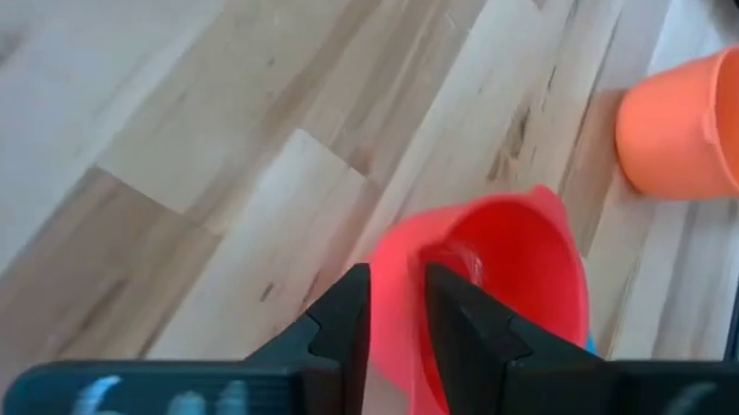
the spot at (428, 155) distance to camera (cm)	17.6
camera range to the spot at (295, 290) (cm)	14.2
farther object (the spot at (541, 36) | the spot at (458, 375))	spot at (541, 36)
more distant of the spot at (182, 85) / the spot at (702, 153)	spot at (702, 153)
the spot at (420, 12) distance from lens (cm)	18.0
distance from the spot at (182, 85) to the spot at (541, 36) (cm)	19.1
